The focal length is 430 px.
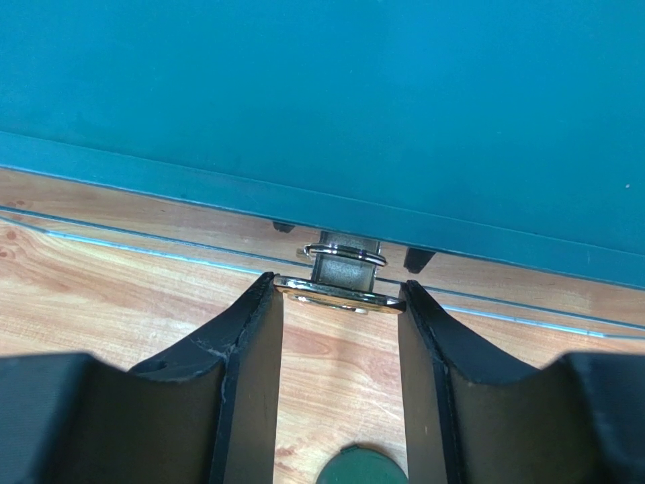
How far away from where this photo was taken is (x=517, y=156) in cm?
9.7

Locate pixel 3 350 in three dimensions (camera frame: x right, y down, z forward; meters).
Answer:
(-0.174, 0.059, 0.244)

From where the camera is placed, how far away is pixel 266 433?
4.32 inches

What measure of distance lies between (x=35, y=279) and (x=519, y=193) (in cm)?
26.0

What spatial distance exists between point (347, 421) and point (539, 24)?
0.686 ft

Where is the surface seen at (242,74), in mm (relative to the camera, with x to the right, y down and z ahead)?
(-18, -38, 100)

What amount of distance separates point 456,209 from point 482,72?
35 mm

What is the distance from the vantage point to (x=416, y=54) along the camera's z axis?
0.333ft

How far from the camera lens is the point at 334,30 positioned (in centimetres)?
10.3

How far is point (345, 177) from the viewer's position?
9.6 centimetres

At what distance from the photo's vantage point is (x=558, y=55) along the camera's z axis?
0.335 feet

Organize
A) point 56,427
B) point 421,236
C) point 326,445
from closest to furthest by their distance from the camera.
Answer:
point 56,427 → point 421,236 → point 326,445

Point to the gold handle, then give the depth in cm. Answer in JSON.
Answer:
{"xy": [342, 292], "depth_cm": 11.6}

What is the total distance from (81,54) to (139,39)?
13 mm

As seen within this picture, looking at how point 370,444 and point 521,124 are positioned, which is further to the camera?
point 370,444

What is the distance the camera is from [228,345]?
9.0 cm

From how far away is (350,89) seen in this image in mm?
100

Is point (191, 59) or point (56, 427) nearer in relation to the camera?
point (56, 427)
